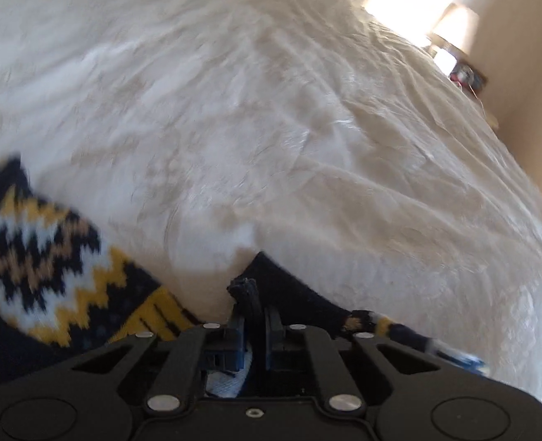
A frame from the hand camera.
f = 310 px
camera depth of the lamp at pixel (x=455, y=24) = 1097 millimetres
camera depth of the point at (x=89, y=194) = 187 millimetres
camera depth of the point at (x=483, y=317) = 150 millimetres
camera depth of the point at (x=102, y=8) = 426 millimetres
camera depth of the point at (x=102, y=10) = 421 millimetres
